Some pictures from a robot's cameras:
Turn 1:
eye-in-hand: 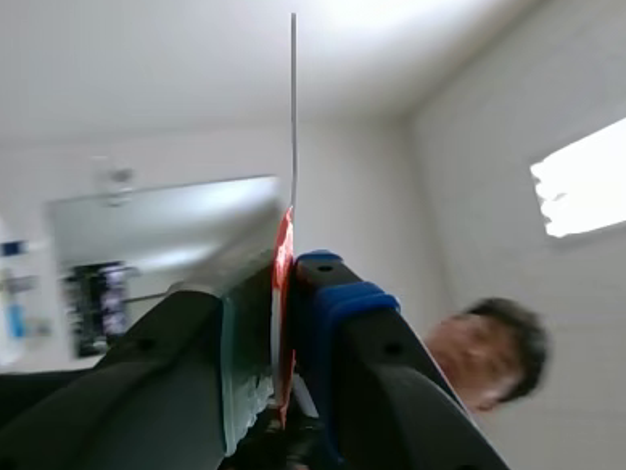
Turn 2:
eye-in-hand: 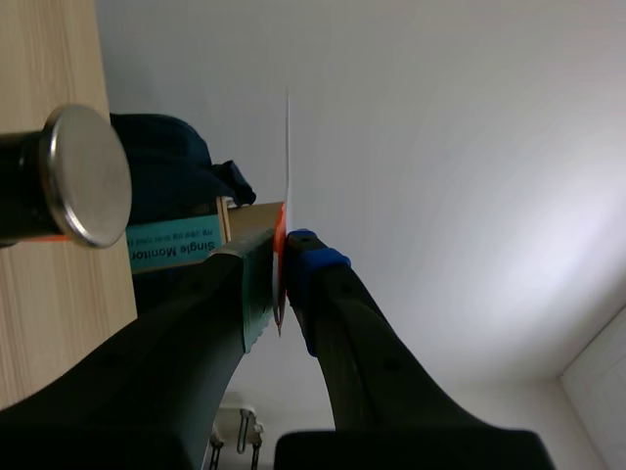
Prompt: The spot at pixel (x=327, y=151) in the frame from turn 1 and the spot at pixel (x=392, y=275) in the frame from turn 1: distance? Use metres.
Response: Just about 0.60 metres.

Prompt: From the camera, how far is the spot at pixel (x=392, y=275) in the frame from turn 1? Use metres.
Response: I'd say 2.71 metres.

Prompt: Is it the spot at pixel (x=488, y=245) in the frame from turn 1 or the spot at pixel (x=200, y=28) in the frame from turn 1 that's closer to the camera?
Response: The spot at pixel (x=200, y=28) in the frame from turn 1 is nearer.

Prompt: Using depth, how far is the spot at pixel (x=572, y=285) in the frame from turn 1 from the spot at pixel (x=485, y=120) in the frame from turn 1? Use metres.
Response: 0.70 metres

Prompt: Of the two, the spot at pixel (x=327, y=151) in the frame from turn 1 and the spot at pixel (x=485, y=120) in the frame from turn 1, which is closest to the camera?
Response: The spot at pixel (x=485, y=120) in the frame from turn 1.

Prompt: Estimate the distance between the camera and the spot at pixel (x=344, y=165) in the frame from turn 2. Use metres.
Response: Approximately 1.07 metres.

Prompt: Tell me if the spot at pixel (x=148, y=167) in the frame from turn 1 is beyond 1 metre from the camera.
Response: Yes.

